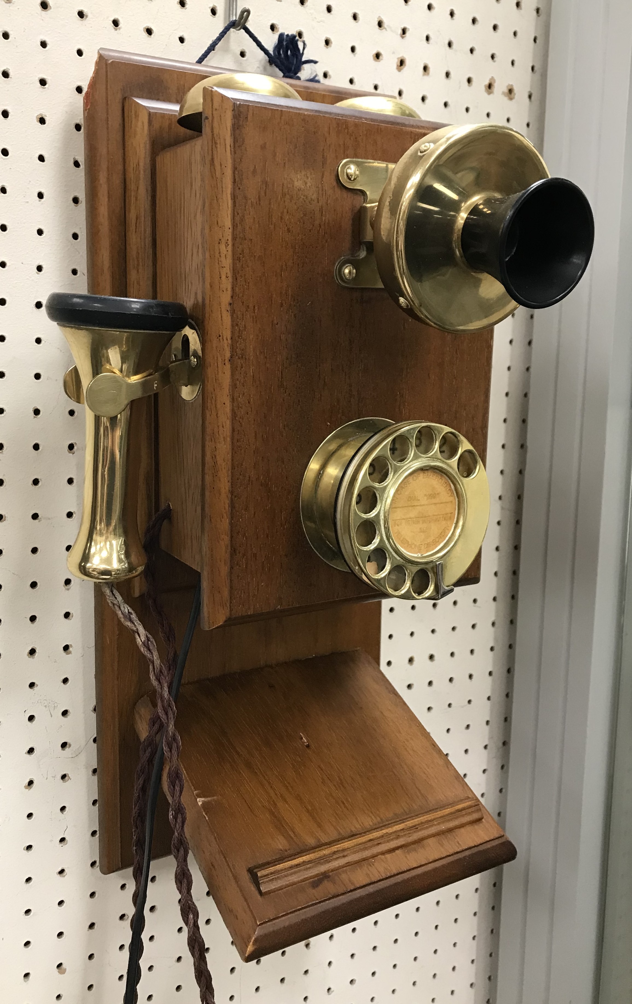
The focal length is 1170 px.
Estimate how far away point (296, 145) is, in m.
0.54
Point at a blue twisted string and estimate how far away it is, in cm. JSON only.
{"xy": [278, 55], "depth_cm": 66.6}
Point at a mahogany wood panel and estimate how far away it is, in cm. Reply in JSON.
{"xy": [127, 272], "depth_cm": 61.0}
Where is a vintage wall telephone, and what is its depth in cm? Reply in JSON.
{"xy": [266, 474], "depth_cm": 55.4}
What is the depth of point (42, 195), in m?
0.63
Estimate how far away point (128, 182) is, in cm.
60.1
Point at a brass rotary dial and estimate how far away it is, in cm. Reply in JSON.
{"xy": [397, 505], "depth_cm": 56.8}
